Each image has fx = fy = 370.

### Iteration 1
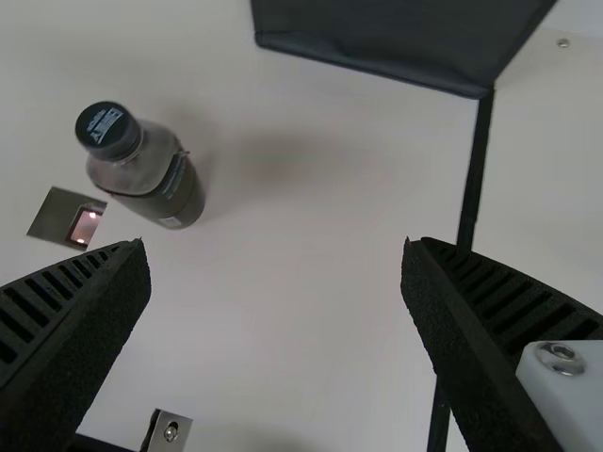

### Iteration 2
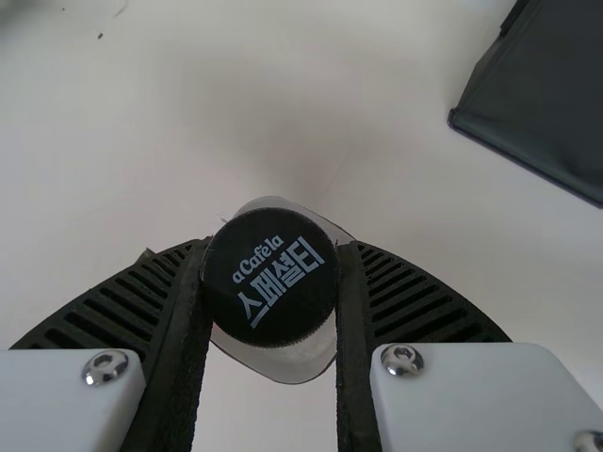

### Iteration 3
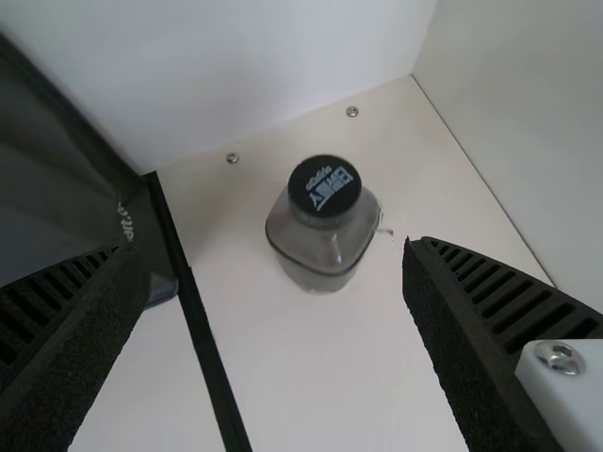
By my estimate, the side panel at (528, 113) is 287 mm from the camera.
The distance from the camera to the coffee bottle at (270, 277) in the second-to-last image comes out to 95 mm.
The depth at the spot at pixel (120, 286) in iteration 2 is 89 mm.
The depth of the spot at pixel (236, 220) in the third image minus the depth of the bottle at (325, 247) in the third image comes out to 152 mm.
